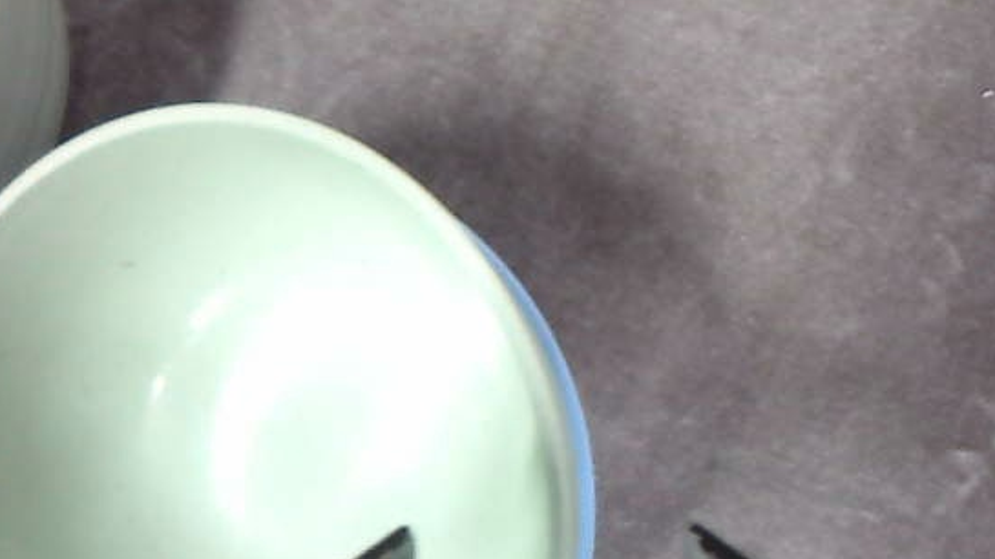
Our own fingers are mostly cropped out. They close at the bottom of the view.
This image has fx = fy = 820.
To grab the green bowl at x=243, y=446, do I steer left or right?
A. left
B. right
A
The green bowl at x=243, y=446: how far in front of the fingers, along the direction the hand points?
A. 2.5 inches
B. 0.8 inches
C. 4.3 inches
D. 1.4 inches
A
